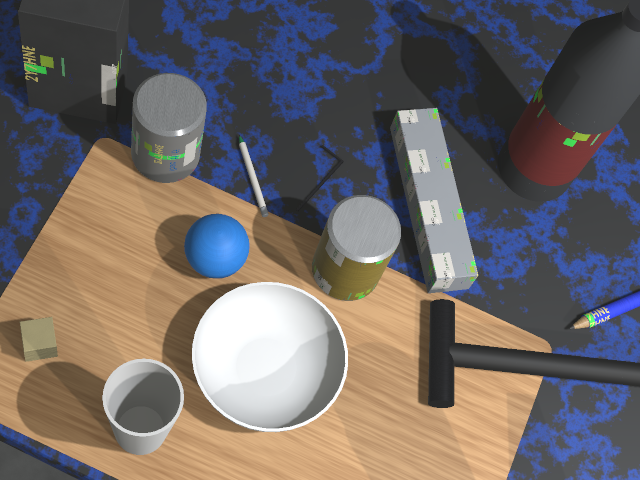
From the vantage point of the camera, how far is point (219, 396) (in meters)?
1.182

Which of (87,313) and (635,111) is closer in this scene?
(87,313)

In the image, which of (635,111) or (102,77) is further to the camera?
(635,111)

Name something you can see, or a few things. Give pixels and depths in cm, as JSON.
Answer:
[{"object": "cup", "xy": [142, 404], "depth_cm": 117.3}, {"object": "can", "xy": [355, 247], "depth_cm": 116.8}]

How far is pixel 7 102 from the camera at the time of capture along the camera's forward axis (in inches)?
51.06

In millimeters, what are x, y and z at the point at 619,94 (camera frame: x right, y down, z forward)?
(286, -139, 1143)

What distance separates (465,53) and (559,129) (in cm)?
23.9

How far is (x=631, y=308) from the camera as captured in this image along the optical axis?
130.2 cm

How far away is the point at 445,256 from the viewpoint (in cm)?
125.8

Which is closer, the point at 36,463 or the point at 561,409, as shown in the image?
the point at 561,409

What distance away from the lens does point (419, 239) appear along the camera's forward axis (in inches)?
50.81

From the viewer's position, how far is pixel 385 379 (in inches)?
48.58

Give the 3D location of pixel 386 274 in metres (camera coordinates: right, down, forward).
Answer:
(0.071, 0.037, 1.283)

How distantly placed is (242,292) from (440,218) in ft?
0.754

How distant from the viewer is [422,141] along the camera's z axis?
131.2cm

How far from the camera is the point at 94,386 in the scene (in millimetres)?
1182

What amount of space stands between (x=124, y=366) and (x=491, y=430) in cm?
39.1

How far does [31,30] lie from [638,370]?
708mm
